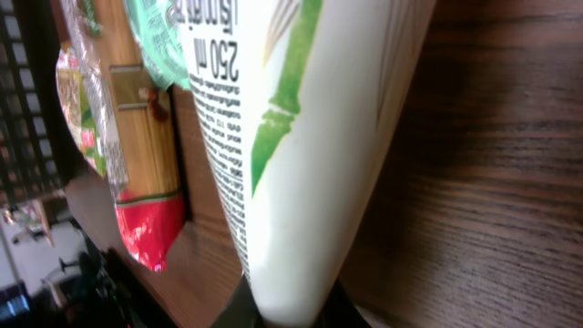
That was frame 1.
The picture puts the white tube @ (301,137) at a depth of 4cm.
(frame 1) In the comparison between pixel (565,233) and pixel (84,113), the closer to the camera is pixel (565,233).
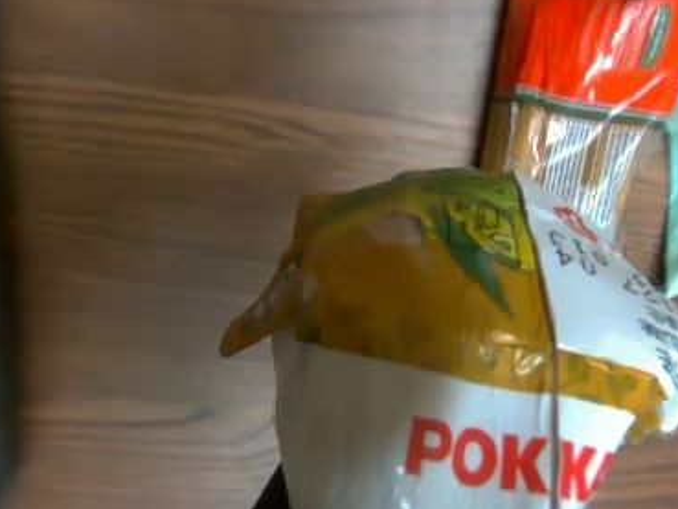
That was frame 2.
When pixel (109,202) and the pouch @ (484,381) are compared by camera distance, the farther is pixel (109,202).
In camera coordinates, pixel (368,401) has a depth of 6cm.
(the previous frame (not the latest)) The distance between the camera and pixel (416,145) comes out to 11cm.
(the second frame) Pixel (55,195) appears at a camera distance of 30cm.
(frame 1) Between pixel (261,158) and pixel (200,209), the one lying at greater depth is pixel (200,209).
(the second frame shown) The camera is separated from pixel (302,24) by 27cm.
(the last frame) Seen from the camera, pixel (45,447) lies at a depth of 34cm.
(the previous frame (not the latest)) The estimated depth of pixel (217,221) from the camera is 24cm.
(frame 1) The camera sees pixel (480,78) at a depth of 10cm.
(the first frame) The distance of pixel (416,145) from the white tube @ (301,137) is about 8cm.
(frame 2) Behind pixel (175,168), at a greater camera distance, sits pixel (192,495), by 6cm.
